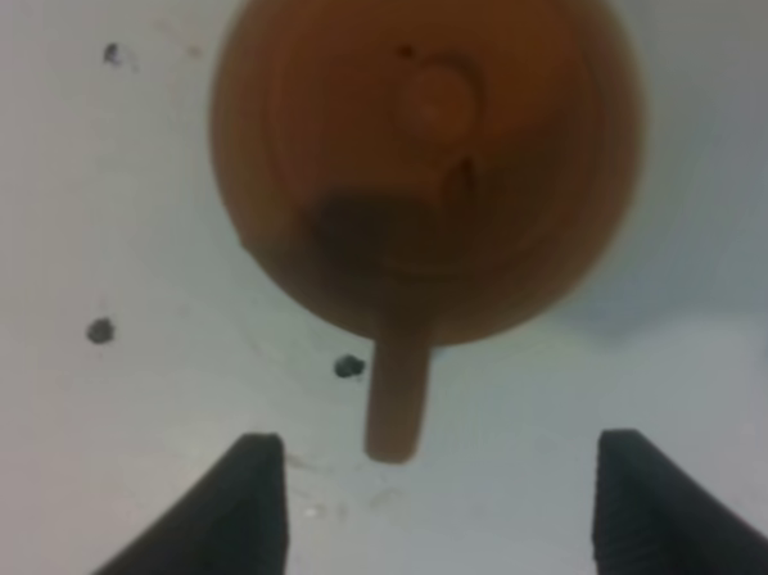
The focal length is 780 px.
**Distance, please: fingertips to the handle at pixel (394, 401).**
8.9 centimeters

